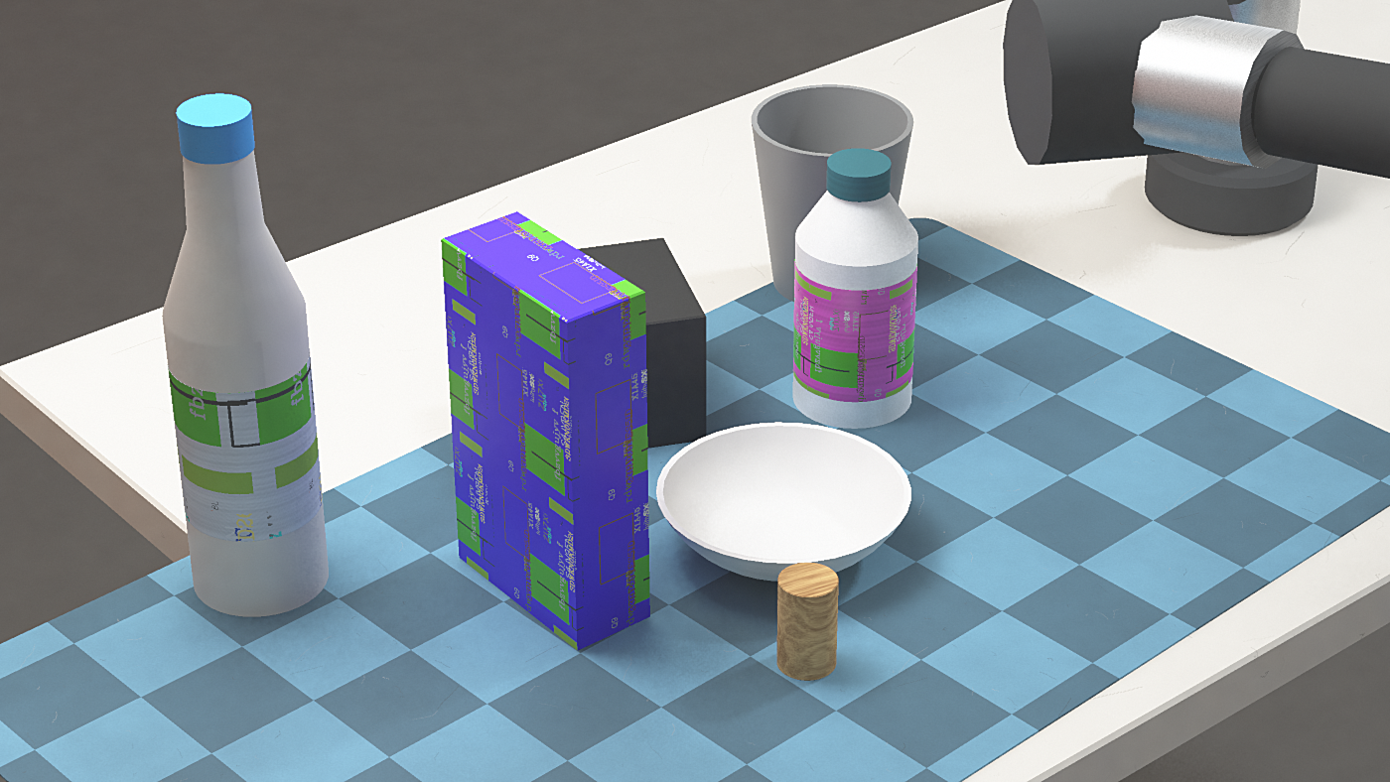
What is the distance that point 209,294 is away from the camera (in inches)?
46.42

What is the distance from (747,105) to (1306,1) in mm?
385

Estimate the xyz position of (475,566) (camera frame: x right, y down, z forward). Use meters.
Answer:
(-0.098, 0.078, 1.282)

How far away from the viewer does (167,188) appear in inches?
131.23

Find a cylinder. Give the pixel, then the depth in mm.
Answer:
(807,620), 1198 mm

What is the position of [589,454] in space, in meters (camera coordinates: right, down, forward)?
(-0.044, 0.026, 1.186)

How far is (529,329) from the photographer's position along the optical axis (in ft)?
3.846

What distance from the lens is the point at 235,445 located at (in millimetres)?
1208

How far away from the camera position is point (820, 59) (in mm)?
3627

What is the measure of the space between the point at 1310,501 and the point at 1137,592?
0.377ft

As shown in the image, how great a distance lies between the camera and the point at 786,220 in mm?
1459

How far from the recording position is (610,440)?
1.190m

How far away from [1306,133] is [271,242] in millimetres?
422

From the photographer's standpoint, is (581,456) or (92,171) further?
(92,171)

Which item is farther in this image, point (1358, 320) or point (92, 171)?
point (92, 171)

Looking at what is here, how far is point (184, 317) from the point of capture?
1186 millimetres

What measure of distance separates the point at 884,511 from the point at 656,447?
5.19 inches

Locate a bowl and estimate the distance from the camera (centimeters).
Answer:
[782,497], 132.5 centimeters

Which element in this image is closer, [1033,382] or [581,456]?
[581,456]
